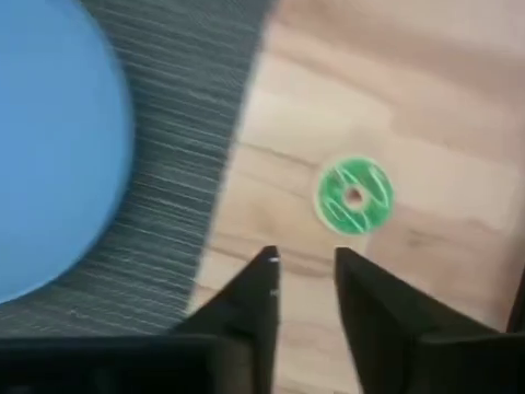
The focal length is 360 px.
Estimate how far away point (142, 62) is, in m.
0.220
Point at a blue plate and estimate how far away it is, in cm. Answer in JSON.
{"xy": [27, 130], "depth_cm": 21.2}
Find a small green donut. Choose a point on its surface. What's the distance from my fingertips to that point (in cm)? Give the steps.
Where the fingertips would meet: at (307, 260), depth ≈ 10.9 cm
Small green donut: at (353, 197), depth ≈ 22.9 cm
Ahead = object depth - fingertip depth = 22.9 - 10.9 = 12.0 cm
Right of the fingertips ≈ 4.2 cm
Down from the fingertips ≈ -2.0 cm
Distance = sqrt(ahead^2 + right^2 + down^2) = sqrt(12.0^2 + 4.2^2 + (-2.0)^2) = 12.9 cm
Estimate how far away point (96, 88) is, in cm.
20.2
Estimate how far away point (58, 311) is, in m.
0.225
